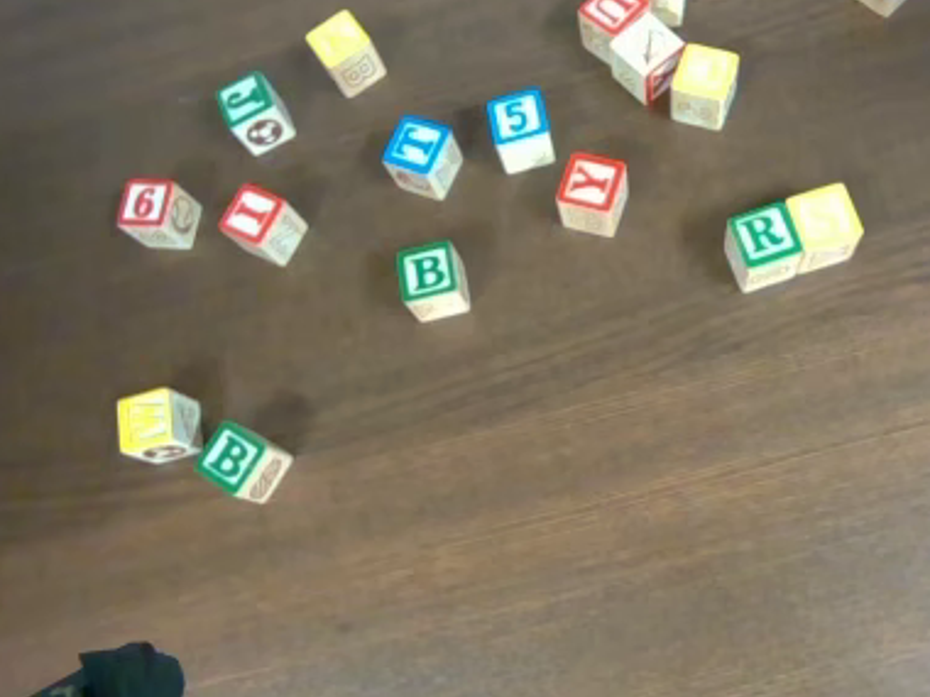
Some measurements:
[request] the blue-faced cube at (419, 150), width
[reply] approximately 39 mm
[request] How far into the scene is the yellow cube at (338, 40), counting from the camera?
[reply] approximately 465 mm
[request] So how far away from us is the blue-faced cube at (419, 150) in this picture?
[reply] approximately 437 mm
